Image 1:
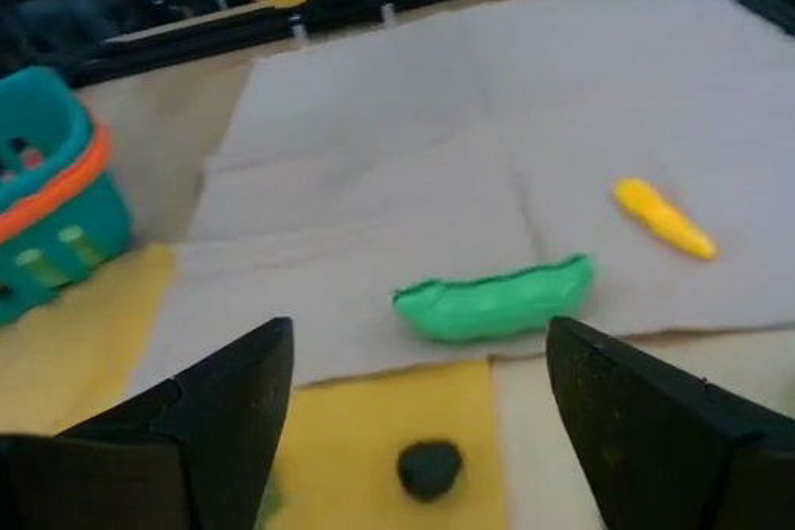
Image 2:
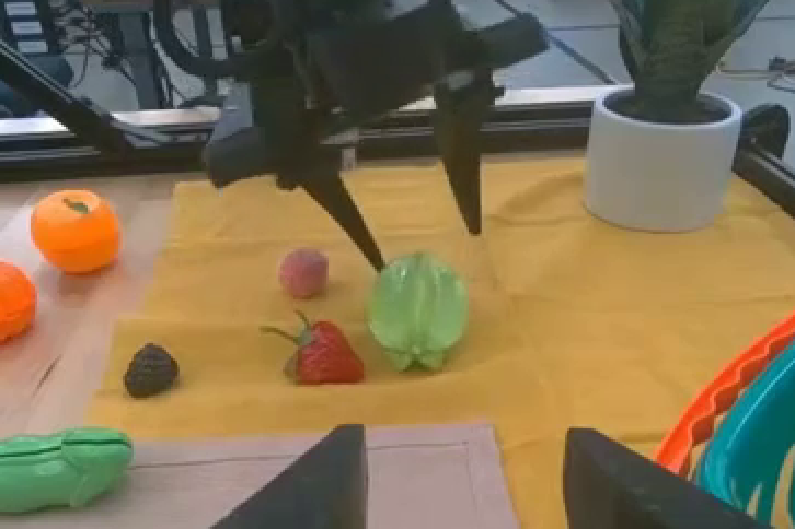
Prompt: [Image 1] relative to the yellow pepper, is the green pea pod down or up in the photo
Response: down

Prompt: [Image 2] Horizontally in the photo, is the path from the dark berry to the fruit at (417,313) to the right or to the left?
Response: right

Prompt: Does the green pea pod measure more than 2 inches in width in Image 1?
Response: No

